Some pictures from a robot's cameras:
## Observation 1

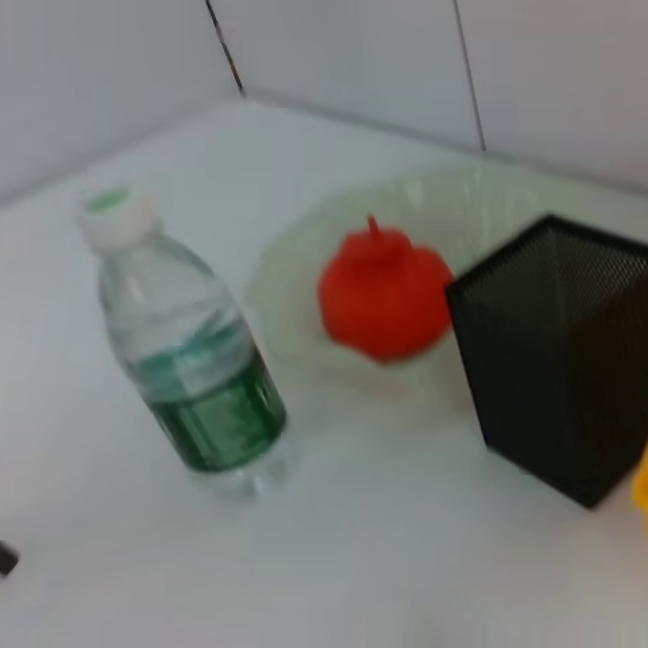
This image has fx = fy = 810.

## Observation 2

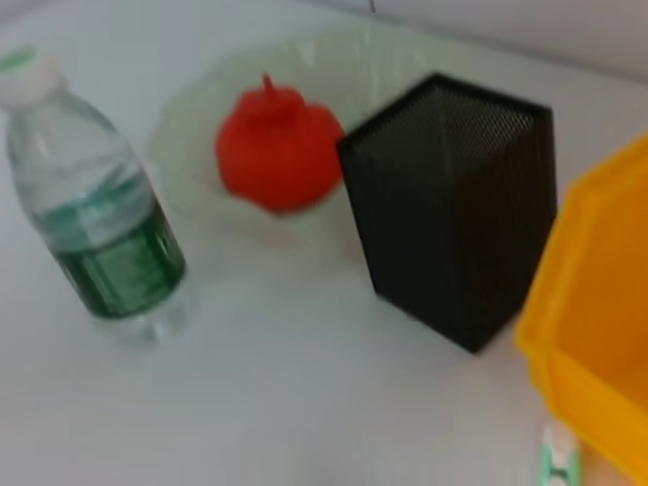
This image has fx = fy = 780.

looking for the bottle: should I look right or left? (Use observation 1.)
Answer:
Left
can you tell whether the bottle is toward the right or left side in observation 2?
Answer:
Left
